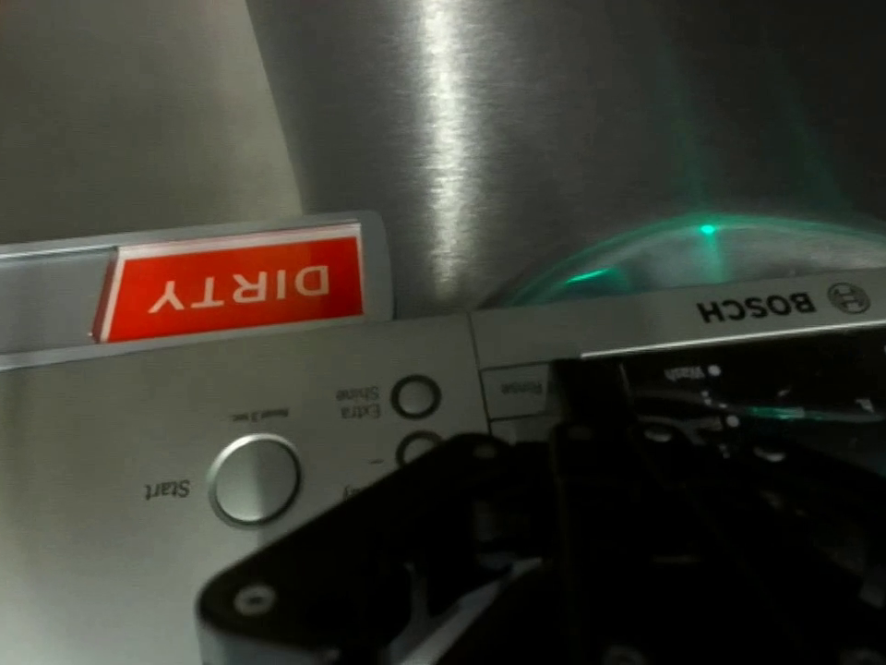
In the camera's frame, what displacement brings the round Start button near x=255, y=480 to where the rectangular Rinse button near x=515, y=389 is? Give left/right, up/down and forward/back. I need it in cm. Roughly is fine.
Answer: 7 cm right / 2 cm up / 1 cm forward.
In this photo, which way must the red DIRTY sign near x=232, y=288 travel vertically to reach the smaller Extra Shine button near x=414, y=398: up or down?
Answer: Down.
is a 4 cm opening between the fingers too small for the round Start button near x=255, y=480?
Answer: Nope.
